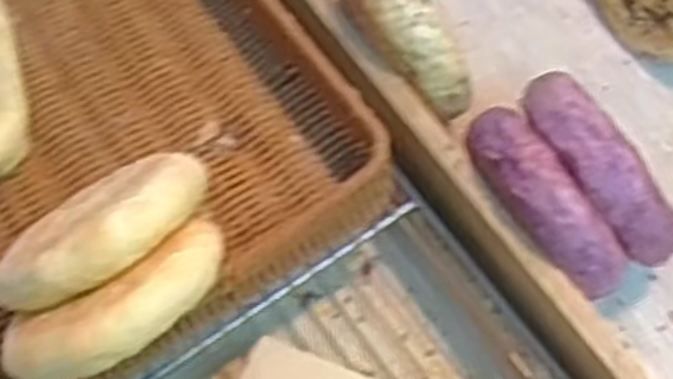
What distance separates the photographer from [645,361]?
1.809 feet

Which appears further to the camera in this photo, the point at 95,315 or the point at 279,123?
the point at 279,123

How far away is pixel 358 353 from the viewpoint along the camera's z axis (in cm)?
56.2

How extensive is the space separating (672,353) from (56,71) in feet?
1.296

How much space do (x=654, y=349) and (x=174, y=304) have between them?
0.271 meters

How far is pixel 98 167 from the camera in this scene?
58.1cm

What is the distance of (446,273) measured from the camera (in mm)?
544

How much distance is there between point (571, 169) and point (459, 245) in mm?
81

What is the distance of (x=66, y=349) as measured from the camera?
1.468 feet

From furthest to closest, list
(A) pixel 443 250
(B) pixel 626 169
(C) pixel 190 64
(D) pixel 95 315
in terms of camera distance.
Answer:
1. (C) pixel 190 64
2. (A) pixel 443 250
3. (B) pixel 626 169
4. (D) pixel 95 315

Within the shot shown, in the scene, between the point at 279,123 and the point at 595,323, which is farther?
the point at 279,123

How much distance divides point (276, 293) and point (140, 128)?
0.131 metres

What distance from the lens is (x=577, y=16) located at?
2.165 feet

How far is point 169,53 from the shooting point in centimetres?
61.6

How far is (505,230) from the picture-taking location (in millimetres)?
509

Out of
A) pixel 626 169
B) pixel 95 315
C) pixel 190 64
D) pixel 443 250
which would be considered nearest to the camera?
pixel 95 315

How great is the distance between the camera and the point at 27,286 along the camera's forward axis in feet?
1.545

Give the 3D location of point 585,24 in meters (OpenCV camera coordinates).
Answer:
(0.167, -0.110, 0.656)

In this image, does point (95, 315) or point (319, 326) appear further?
point (319, 326)

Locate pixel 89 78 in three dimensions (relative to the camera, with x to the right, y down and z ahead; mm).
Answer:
(-147, -67, 611)

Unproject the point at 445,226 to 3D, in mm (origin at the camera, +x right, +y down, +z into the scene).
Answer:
(60, 20, 551)

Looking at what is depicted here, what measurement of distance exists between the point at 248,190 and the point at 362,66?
95 mm

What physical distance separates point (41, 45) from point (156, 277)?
230 millimetres
